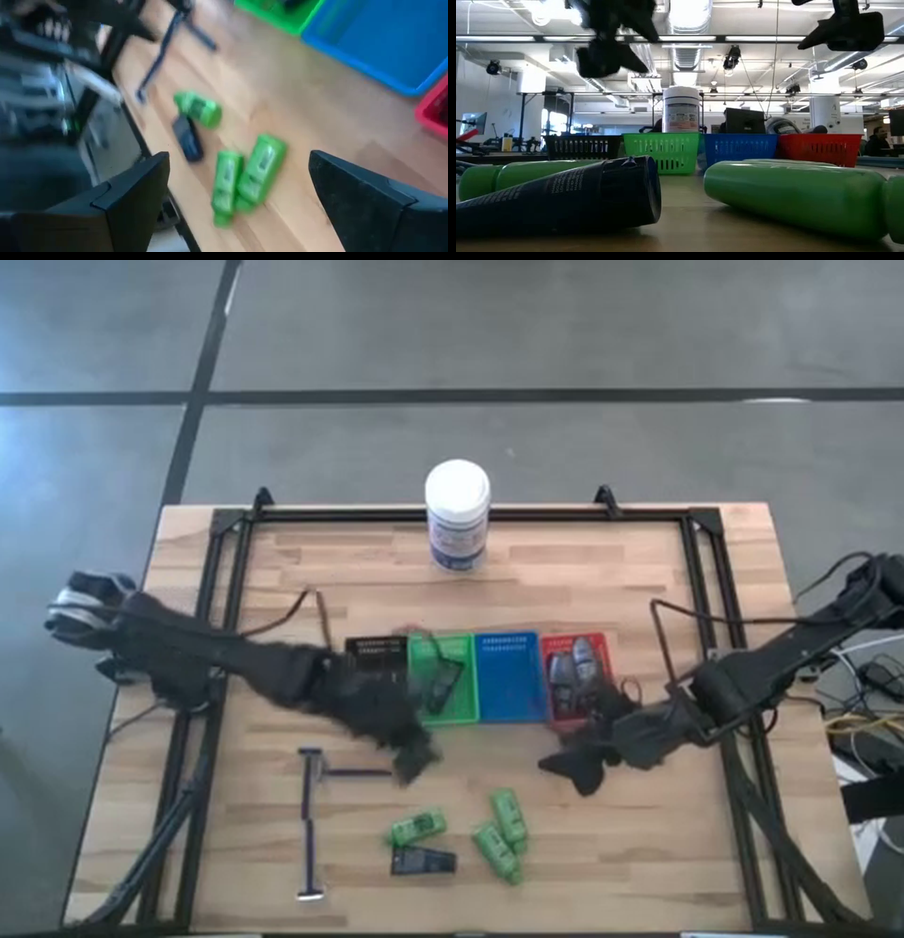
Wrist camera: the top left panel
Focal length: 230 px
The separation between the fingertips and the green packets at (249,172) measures 17.2 centimeters.
